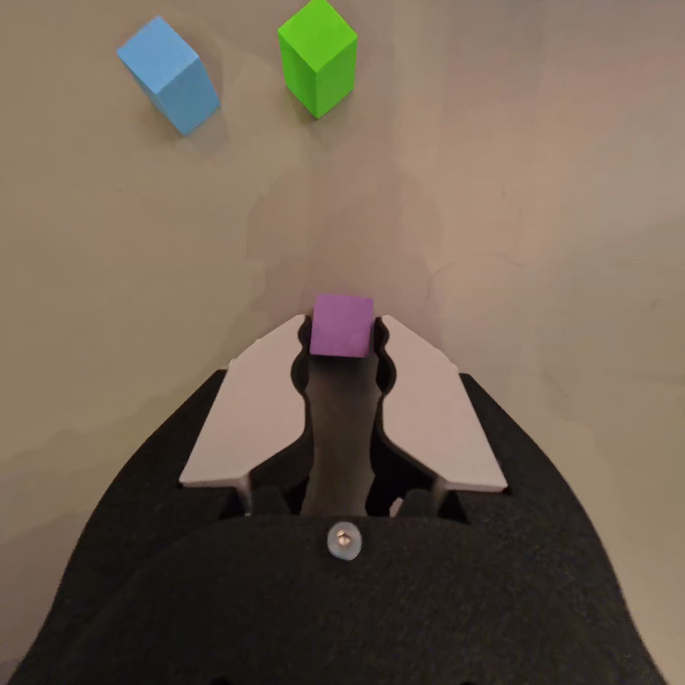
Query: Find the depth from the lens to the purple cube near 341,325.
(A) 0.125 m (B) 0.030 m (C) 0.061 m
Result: A
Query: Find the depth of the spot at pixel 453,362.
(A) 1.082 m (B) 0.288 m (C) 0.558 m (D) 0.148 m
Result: D
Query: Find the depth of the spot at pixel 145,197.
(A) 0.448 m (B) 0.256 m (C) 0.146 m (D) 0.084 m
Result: C
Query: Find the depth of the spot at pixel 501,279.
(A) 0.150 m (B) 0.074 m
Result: A
